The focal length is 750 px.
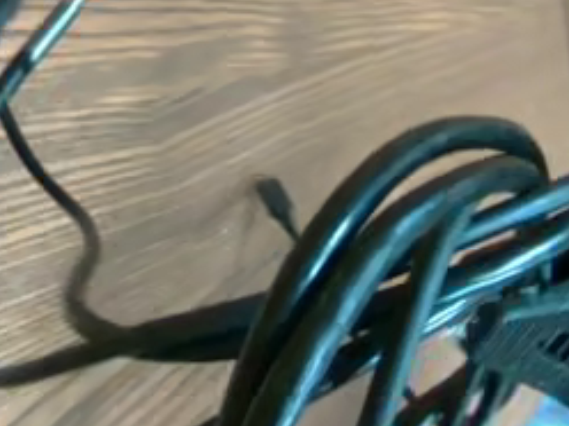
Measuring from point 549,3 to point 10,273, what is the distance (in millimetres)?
684

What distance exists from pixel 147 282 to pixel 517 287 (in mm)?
195

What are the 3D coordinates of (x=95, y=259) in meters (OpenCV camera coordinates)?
(-0.076, 0.019, 0.295)

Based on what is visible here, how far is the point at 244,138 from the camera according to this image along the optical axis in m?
0.376

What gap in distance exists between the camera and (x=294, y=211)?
408 millimetres

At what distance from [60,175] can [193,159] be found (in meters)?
0.076

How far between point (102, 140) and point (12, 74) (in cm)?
4.8

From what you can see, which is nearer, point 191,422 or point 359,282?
point 359,282

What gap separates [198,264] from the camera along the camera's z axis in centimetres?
34.4

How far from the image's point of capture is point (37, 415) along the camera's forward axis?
26.9cm

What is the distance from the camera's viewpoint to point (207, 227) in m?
0.350

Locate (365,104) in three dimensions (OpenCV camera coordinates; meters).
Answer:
(0.050, -0.068, 0.476)

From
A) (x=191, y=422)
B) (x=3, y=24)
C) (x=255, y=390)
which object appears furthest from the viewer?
(x=191, y=422)

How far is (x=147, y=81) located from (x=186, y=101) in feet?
0.083

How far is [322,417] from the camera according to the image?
42.1 cm

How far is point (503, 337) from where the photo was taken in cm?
15.7

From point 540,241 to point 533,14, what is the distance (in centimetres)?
66.3

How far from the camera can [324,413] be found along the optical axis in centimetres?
42.3

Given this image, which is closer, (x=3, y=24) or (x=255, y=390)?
(x=255, y=390)

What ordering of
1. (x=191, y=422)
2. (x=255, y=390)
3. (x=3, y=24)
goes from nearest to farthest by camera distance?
(x=255, y=390), (x=3, y=24), (x=191, y=422)

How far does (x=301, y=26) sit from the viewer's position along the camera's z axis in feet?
1.387

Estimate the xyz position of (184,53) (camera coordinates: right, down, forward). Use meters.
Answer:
(-0.047, -0.074, 0.344)
